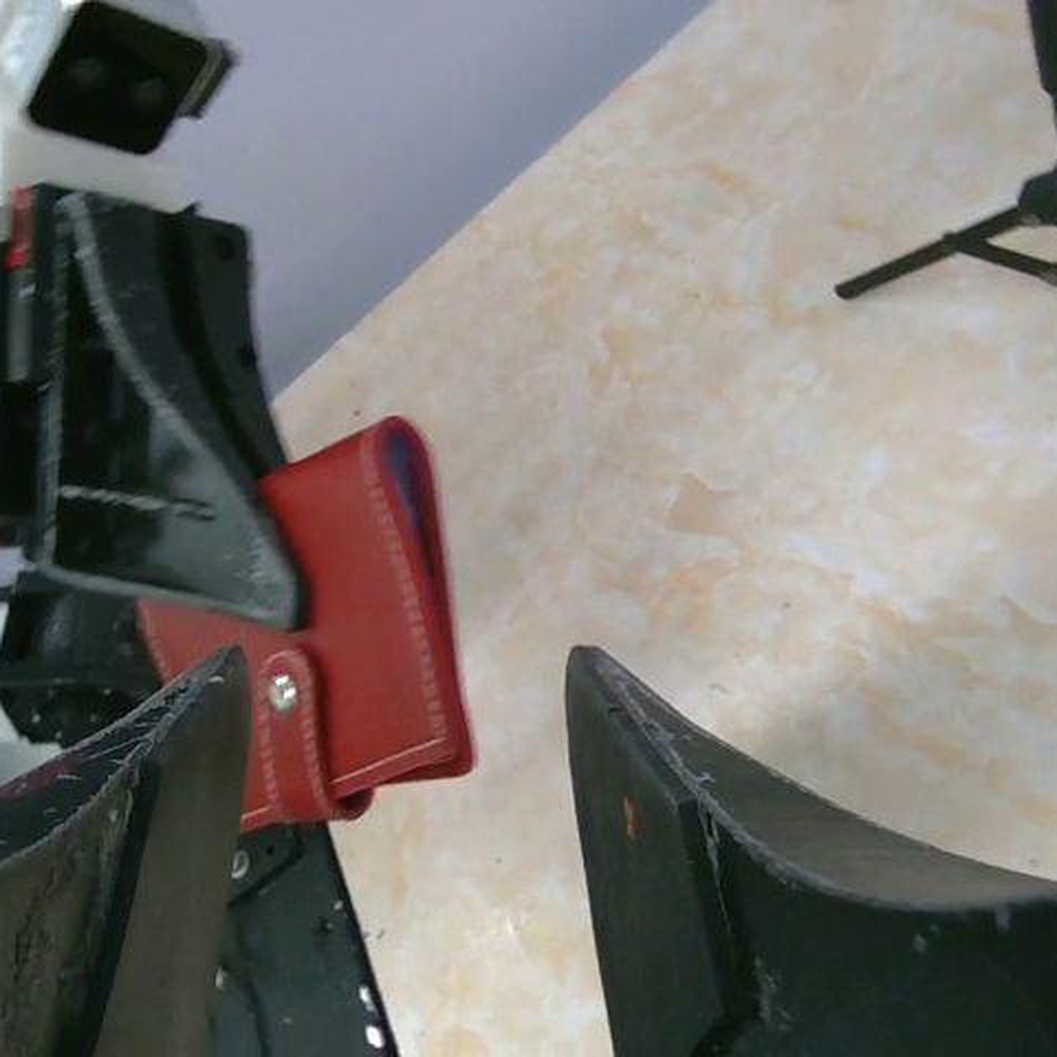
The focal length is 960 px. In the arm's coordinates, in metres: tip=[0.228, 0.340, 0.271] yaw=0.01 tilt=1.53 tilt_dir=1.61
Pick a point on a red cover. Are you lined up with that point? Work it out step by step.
Red cover: pixel (360, 705)
Spot straight below the gripper: (847, 984)
Error right in the picture ≈ -0.042 m
Error up in the picture ≈ 0.022 m
Picture right, in the arm's axes = (cos(yaw), sin(yaw)) = (cos(0.01), sin(0.01)) = (1.000, 0.010)
Picture up, in the arm's axes = (-sin(yaw), cos(yaw)) = (-0.010, 1.000)
Move = error right * picture right + error up * picture up = -0.042 * (1.000, 0.010) + 0.022 * (-0.010, 1.000) = (-0.042, 0.022) m
Goal = tip + move = (0.228, 0.340) + (-0.042, 0.022) = (0.186, 0.362) m
Length of the move = sqrt((-0.042)^2 + 0.022^2) = 0.047 m
Lined up (within 0.02 m)? 0.047 >= 0.02, so no
